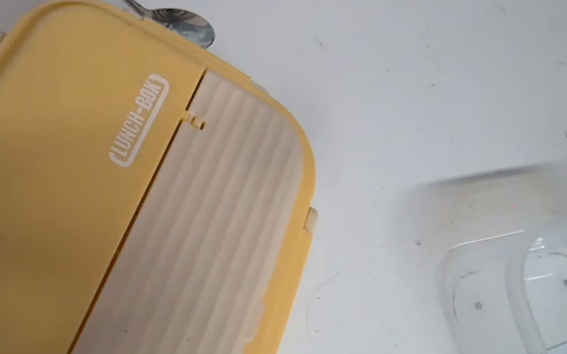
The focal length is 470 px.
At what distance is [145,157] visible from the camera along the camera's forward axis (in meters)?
0.178

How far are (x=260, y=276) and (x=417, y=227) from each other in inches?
7.31

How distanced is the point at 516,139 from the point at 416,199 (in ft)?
0.351

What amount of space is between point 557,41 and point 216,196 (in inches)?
15.29

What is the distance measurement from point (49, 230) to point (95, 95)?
5.5 cm

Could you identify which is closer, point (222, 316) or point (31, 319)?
point (31, 319)

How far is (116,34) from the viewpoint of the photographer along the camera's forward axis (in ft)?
0.635

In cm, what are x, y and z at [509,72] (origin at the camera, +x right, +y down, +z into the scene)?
(16.0, -6.9, 44.0)

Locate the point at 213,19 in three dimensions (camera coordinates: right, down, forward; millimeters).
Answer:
(-50, -98, 336)

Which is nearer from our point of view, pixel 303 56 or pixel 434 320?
pixel 434 320

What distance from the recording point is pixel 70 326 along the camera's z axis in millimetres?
141

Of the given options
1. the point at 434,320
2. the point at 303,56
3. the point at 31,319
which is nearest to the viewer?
the point at 31,319

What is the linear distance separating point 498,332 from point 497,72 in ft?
0.624

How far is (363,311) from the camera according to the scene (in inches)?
11.86

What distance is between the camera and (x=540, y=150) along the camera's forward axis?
0.421 meters

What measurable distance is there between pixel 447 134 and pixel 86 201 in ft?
0.953

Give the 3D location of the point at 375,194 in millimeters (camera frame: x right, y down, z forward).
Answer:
(55, 13, 340)

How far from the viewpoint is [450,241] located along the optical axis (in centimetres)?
35.2

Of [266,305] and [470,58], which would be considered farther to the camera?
[470,58]

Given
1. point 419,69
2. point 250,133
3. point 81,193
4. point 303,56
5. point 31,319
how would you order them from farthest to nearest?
point 419,69
point 303,56
point 250,133
point 81,193
point 31,319

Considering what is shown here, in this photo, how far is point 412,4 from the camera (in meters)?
0.424

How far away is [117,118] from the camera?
0.585ft

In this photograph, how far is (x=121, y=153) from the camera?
17.4 centimetres
